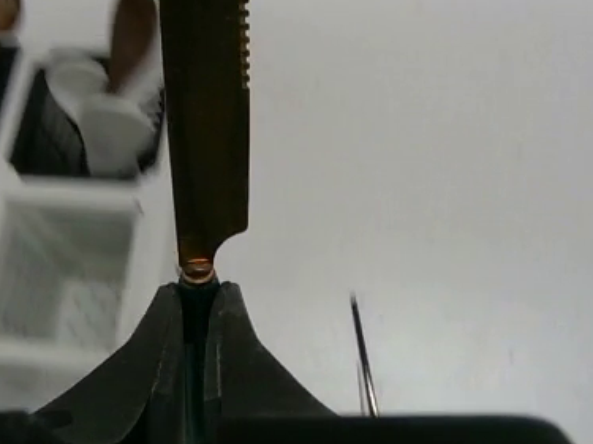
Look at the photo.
(1) Find out if the copper knife @ [200, 41] is farther than 70 mm from the camera
Format: JSON
Solution: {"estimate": true}
(2) which of the surface at [472, 98] and the surface at [0, 275] does the camera see from farther away
Format: JSON
Solution: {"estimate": "surface at [472, 98]"}
(3) Give me the depth of the brown spoon @ [132, 30]. I need it in mm. Format: JSON
Solution: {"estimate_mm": 325}
(4) Which is farther from the spot the photo was taken from, the surface at [336, 263] or the surface at [443, 16]? Format: JSON
Solution: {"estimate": "surface at [443, 16]"}
(5) Is it the surface at [48, 397] or the surface at [37, 198] that's farther from the camera? Format: JSON
Solution: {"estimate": "surface at [48, 397]"}
(6) distance the brown spoon @ [132, 30] and the copper knife @ [200, 41]
I need it in mm. Format: JSON
Solution: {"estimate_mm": 247}
(7) Looking at this photo, what's the depth of the surface at [65, 41] in mm? Format: JSON
Solution: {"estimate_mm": 513}
(8) how far away is the surface at [0, 275] from the surface at [65, 41]
I need it in mm. Format: JSON
Solution: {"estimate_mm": 272}
